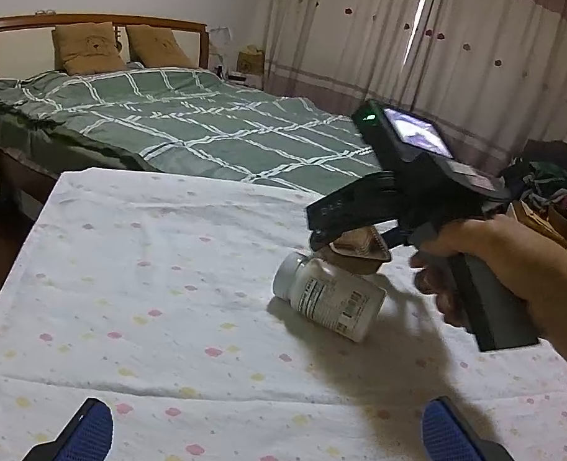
Measure the spot at pixel (22, 252) to the spot at pixel (47, 168), straight line. (in meters)
Roughly 1.26 m.
If I'm looking through this camera, how far away is the spot at pixel (22, 252)? (in meters)
Roughly 0.29 m.
The spot at pixel (212, 67) — depth? (in meters)
Roughly 3.22 m.
